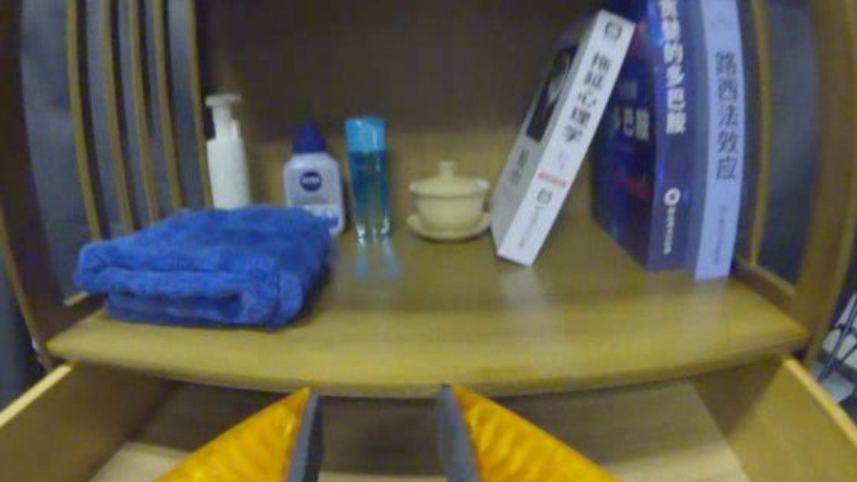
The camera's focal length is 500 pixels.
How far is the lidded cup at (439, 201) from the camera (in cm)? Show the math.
True span ≈ 7.4 cm
Edges: (411, 201), (486, 201)
Span in the image = 486 - 411 = 75 px
Depth = focal length × true span / span in the image = 500 × 7.4 / 75 = 49.3 cm
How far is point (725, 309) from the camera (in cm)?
28.9
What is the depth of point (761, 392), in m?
0.251
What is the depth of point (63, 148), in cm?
66.9
